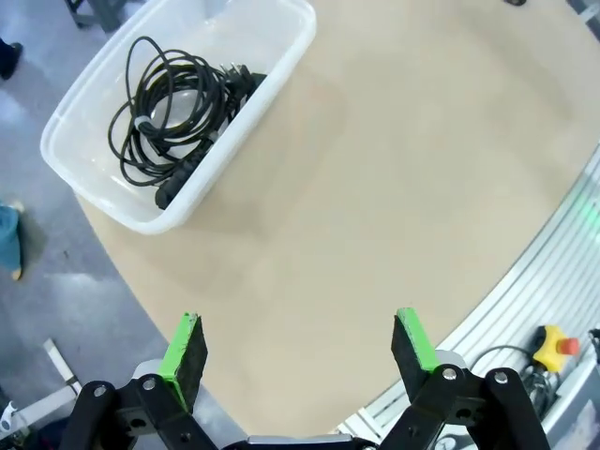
(1) The spot at pixel 209,168 is how far from the camera?
Solution: 328 millimetres
(2) The spot at pixel 289,359 is how far from the camera?
Solution: 413 millimetres
(3) How much farther away does the spot at pixel 21,125 sit than the spot at pixel 277,290?
Solution: 877 millimetres
(4) Quick one: depth of the spot at pixel 331,173?
Solution: 444 millimetres
(5) depth of the spot at pixel 87,98
Solution: 342 millimetres
(6) Depth reading at the spot at pixel 50,300?
Solution: 1225 millimetres
